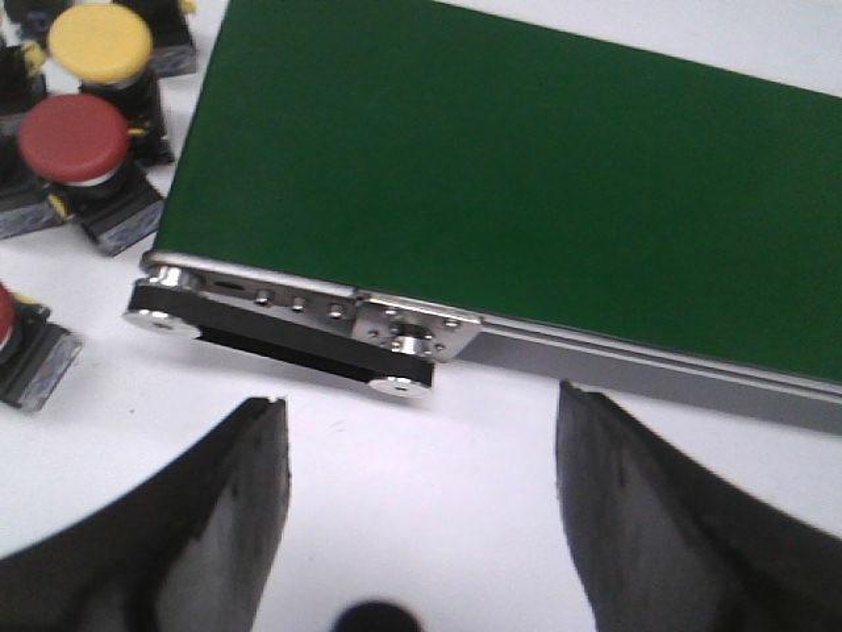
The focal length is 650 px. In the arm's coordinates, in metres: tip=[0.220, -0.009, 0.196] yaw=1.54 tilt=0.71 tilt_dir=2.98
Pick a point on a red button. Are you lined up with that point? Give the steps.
Red button: at (74, 134)
Going straight down, the gripper lands at: (360, 502)
Gap right in the image ≈ -0.119 m
Gap up in the image ≈ 0.127 m
Image right, in the arm's axes = (cos(yaw), sin(yaw)) = (cos(1.54), sin(1.54)) = (0.031, 1.000)
Image up, in the arm's axes = (-sin(yaw), cos(yaw)) = (-1.000, 0.031)
Move = gap right × image right + gap up × image up = -0.119 × (0.031, 1.000) + 0.127 × (-1.000, 0.031) = (-0.131, -0.115) m
New position = tip + move = (0.220, -0.009) + (-0.131, -0.115) = (0.089, -0.124) m
Distance to move = √((-0.131)² + (-0.115)²) = 0.174 m
Lined up (within 0.02 m)? 0.174 ≥ 0.02, so no
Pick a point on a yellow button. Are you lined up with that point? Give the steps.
Yellow button: at (98, 40)
Going straight down, the gripper lands at: (360, 502)
Gap right in the image ≈ -0.119 m
Gap up in the image ≈ 0.173 m
Image right, in the arm's axes = (cos(yaw), sin(yaw)) = (cos(1.54), sin(1.54)) = (0.031, 1.000)
Image up, in the arm's axes = (-sin(yaw), cos(yaw)) = (-1.000, 0.031)
Move = gap right × image right + gap up × image up = -0.119 × (0.031, 1.000) + 0.173 × (-1.000, 0.031) = (-0.177, -0.114) m
New position = tip + move = (0.220, -0.009) + (-0.177, -0.114) = (0.043, -0.123) m
Distance to move = √((-0.177)² + (-0.114)²) = 0.211 m
Lined up (within 0.02 m)? 0.211 ≥ 0.02, so no
